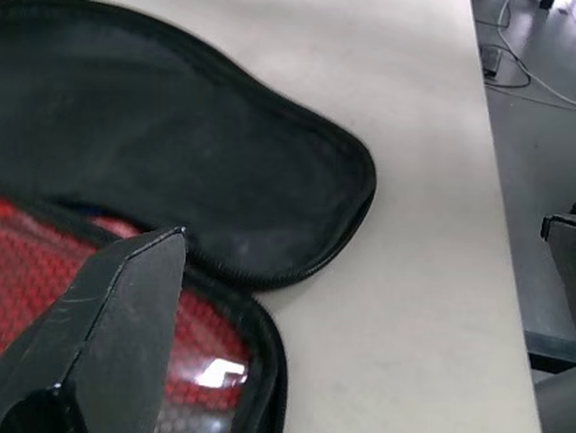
Find out if point 45,211 is farther than 160 millimetres from the camera
Answer yes or no.
yes
What's the camera's distance to point 448,404? Spell it out.
one hundred eighty-four millimetres
Point 407,14 — depth? Spell it out.
three hundred eighty-six millimetres
Point 272,131 is how far from the camera? Spell it out.
two hundred seventy-three millimetres
Tell me which of point 317,383 and point 283,119 sits nearer to the lens.
point 317,383
the depth at point 291,36? Spell it out.
three hundred forty-four millimetres
